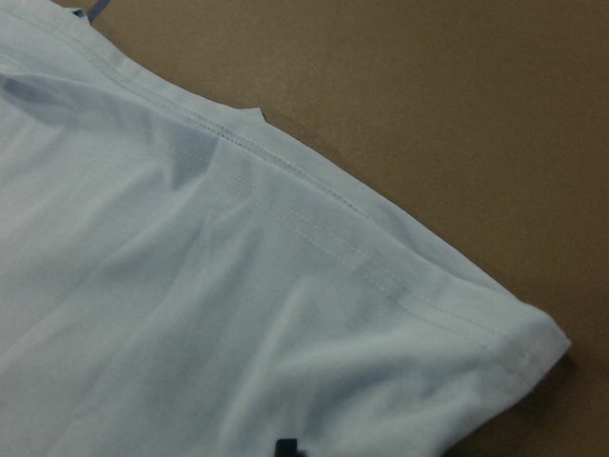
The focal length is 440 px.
Operator: Figure out whether the spot at pixel [467, 288] or the spot at pixel [164, 44] is nearer the camera.
Robot: the spot at pixel [467, 288]
Operator: Find out if the spot at pixel [449, 245] is farther than 400 millimetres from the camera
Robot: no
Operator: Depth ordering question: the spot at pixel [514, 217] in front of the spot at pixel [68, 233] relative to the camera?
Robot: yes
Operator: Which of the spot at pixel [443, 249] and the spot at pixel [17, 78] is the camera farther from?
Robot: the spot at pixel [17, 78]
Operator: How far off is the spot at pixel [443, 249] from the spot at pixel [514, 217]? Spell it out.
Robot: twenty-nine millimetres
Operator: Find the distance between the spot at pixel [68, 233] and the spot at pixel [164, 44]. Spell it out.
Robot: one hundred twenty millimetres
